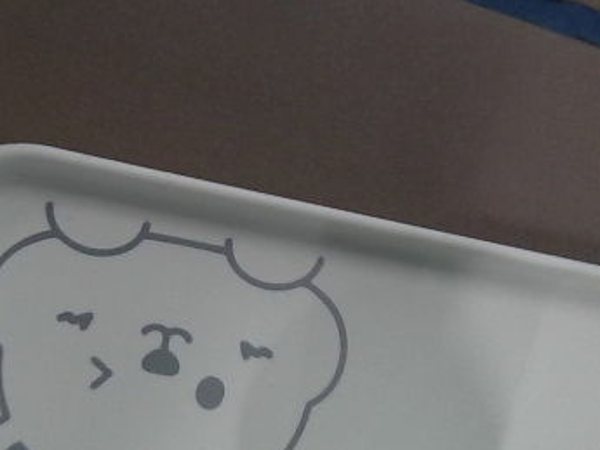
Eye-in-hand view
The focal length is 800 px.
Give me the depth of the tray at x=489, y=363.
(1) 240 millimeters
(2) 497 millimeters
1

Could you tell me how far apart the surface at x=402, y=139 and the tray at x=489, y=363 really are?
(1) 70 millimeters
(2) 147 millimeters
1

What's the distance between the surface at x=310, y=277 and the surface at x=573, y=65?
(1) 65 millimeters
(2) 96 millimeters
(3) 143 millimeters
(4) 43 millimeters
2

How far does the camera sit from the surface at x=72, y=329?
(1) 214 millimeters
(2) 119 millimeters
1

